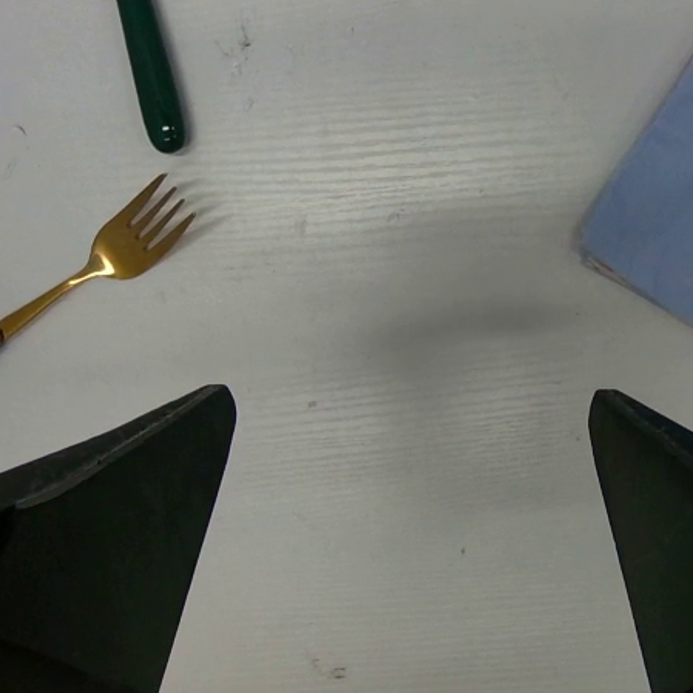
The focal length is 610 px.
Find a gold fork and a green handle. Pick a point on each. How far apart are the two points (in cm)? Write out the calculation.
Gold fork: at (125, 249), depth ≈ 24.0 cm
Green handle: at (139, 22), depth ≈ 21.9 cm
Gap across the image ≈ 8.2 cm
Depth gap = 24.0 − 21.9 = 2.1 cm
Distance = √(gap across the image² + depth gap²) = √(8.2² + 2.1²) = 8.5 cm
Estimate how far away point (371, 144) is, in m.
0.233
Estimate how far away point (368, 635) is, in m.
0.272
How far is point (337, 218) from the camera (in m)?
0.239
